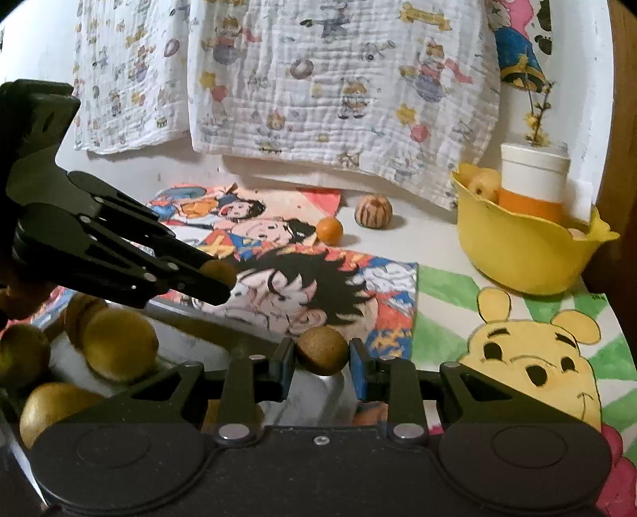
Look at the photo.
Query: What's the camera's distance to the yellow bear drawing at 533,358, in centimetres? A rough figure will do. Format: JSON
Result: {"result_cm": 20}
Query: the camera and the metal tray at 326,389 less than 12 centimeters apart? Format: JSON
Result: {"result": false}
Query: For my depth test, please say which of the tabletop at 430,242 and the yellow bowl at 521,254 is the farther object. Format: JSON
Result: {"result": "tabletop"}
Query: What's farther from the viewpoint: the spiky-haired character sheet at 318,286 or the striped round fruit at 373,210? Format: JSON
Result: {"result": "striped round fruit"}
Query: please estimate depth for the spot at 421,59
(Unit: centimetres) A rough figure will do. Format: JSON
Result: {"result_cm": 29}
